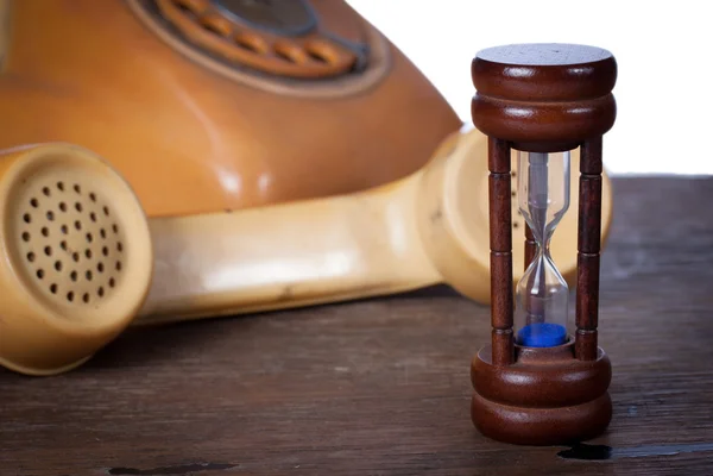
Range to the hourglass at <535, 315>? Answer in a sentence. The camera is 484 millimetres from the hourglass at <535, 315>.
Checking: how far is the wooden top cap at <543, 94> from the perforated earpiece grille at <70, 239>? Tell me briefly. Around 158 millimetres.
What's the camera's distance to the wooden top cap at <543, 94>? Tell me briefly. 446 millimetres or so.
